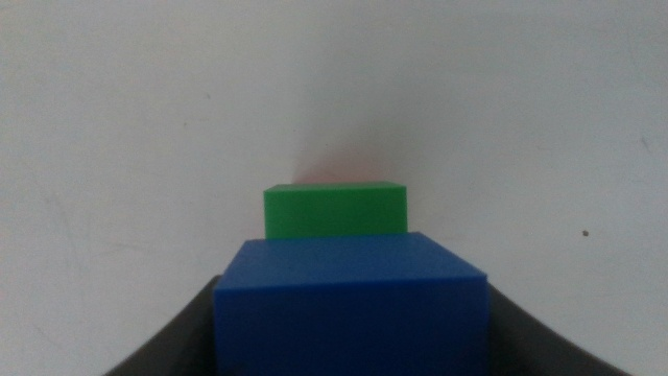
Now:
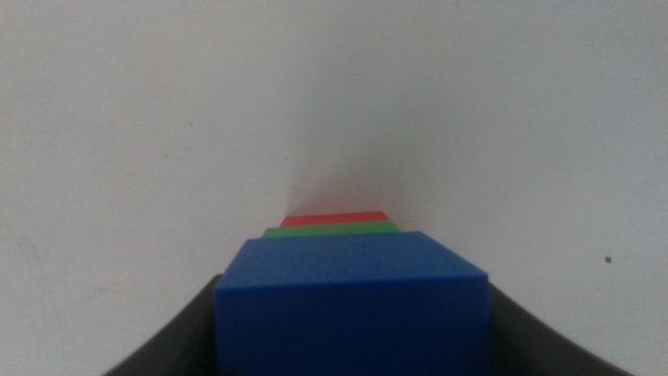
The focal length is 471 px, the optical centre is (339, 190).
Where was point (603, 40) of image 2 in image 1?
[586, 32]
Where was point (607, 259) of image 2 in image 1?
[585, 233]
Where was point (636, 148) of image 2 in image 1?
[613, 132]
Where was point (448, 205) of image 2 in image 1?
[440, 178]
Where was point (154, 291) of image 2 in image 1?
[170, 248]
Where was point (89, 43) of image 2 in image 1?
[118, 20]
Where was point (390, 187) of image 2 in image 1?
[388, 160]
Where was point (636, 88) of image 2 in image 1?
[614, 76]
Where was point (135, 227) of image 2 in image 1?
[154, 188]
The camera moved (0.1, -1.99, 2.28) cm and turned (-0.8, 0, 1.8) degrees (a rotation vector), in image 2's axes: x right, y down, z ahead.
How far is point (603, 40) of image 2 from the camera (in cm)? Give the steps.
Same point in image 1: (586, 32)
Lens distortion: small
Without the rotation = (586, 32) rotated by (0.8, 0, -1.8) degrees = (582, 17)
Shift in y = 17 - 40 = -23 px
Pixels from centre = 17 - 190 = -173 px
Depth = (focal length * move down - pixels from centre * move ahead) / shift = (471 * (-1.99) - (-173) * 2.28) / (-23) = (-937.29 - (-394.44)) / (-23) = -542.85 / (-23) = 23.6 cm
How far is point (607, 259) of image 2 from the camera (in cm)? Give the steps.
Same point in image 1: (585, 233)
Lens distortion: small
Without the rotation = (585, 233) rotated by (0.8, 0, -1.8) degrees = (586, 219)
Shift in y = 219 - 259 = -40 px
Pixels from centre = 219 - 190 = 29 px
Depth = (focal length * move down - pixels from centre * move ahead) / shift = (471 * (-1.99) - 29 * 2.28) / (-40) = (-937.29 - 66.12) / (-40) = -1003.41 / (-40) = 25.1 cm
